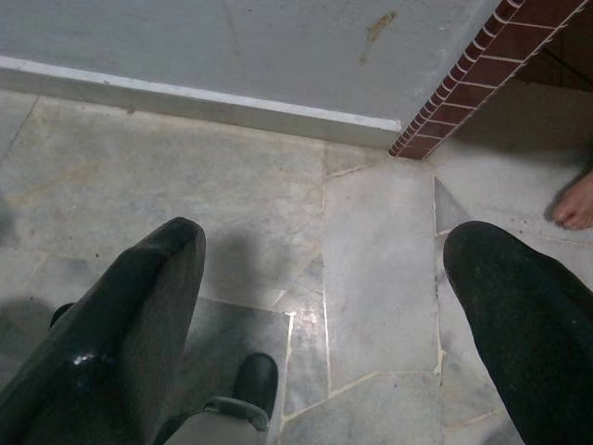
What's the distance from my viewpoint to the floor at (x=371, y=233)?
roughly 68.7 centimeters
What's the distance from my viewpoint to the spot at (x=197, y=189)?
roughly 69.4 centimeters
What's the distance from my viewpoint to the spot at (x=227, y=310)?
roughly 65.0 centimeters
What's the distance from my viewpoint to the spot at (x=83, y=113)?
roughly 71.7 centimeters
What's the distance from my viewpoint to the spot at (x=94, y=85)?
roughly 65.2 centimeters
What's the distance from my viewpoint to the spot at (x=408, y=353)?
roughly 64.4 centimeters
